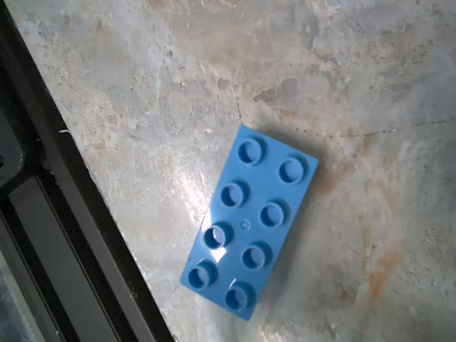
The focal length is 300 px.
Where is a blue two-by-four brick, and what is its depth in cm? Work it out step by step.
Location: (268, 174)
Endpoints: (211, 301), (280, 142)
Span in pixels = √((280 − 211)² + (301 − 142)²) = 173 px
True span ≈ 6.3 cm
Depth = focal length × true span ÷ span in pixels = 300 × 6.3 ÷ 173 = 10.9 cm
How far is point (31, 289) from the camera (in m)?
0.155
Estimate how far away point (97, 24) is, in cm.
13.7
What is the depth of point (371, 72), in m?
0.119
